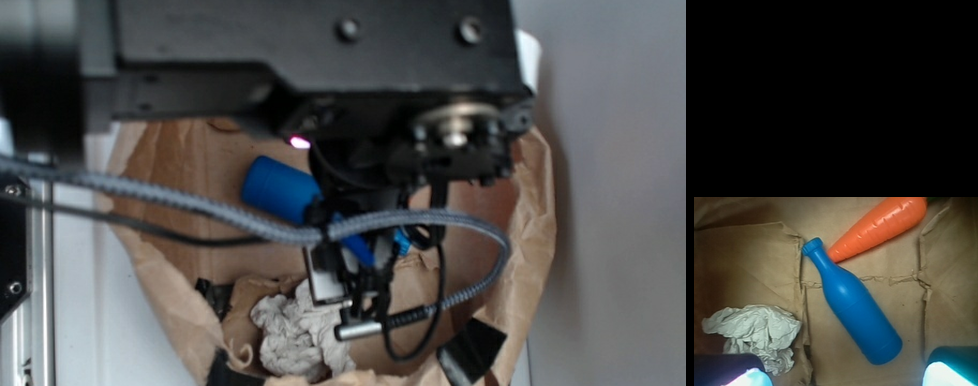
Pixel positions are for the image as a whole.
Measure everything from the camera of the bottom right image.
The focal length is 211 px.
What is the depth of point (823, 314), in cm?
18.3
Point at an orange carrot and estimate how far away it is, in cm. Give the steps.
Location: (881, 223)
Edges: (887, 197), (908, 229)
Size in the image = sqrt((908 - 887)^2 + (229 - 197)^2) = 38 px
Real size ≈ 2.8 cm
Depth = focal length * real size / size in the image = 211 * 2.8 / 38 = 15.5 cm
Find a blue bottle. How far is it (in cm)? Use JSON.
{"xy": [853, 305], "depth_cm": 15.3}
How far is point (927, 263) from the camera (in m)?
0.17
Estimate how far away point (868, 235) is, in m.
0.16
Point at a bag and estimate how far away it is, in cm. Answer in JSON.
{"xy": [734, 265], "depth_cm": 17.8}
